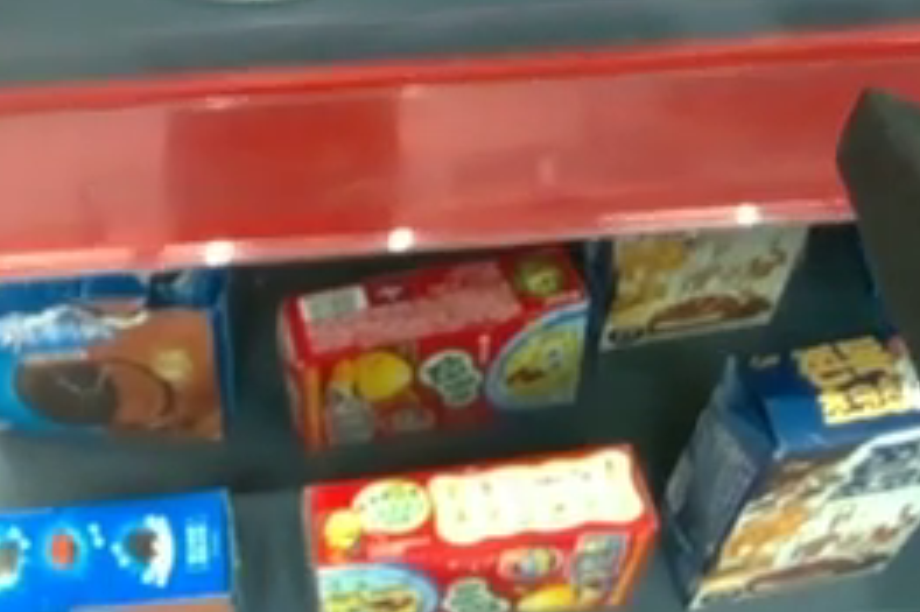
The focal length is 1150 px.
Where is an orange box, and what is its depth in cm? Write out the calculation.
Pixel: (470, 543)
Opposite edges: (314, 566), (654, 521)
Apparent size = sqrt((654 - 314)**2 + (566 - 521)**2) = 343 px
True size ~ 13.8 cm
Depth = focal length * true size / apparent size = 1150 * 13.8 / 343 = 46.3 cm
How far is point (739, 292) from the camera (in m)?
0.572
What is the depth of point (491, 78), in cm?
21.7
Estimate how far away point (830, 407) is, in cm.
41.9
